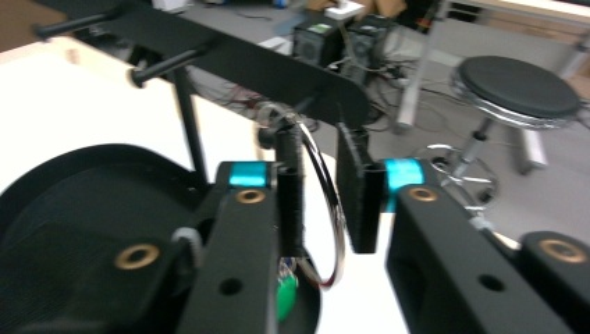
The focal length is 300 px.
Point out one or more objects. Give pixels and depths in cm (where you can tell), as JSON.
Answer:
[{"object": "rack", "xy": [278, 68], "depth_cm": 13.9}, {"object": "metal key ring", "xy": [340, 230]}]

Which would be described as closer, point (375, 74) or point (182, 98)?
point (182, 98)

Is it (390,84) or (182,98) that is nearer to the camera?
(182,98)

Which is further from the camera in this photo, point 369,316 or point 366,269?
point 366,269

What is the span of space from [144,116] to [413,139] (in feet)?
4.381

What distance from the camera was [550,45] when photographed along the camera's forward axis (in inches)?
51.32

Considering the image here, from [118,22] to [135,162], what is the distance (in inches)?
7.31

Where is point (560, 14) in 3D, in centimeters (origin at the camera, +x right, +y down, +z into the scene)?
(81.0, -46.4, 92.0)

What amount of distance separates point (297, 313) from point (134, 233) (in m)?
0.163

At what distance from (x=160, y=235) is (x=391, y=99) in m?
1.661

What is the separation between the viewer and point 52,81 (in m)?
0.442

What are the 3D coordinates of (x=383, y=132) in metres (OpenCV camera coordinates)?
(0.439, -0.167, 1.498)

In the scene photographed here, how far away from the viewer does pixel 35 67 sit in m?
0.464

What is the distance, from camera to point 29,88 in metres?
0.424

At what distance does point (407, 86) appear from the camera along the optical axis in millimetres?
1658

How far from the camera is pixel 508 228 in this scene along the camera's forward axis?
3.720 ft

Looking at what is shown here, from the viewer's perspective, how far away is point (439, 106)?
1.707m

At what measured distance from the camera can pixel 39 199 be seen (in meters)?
0.289
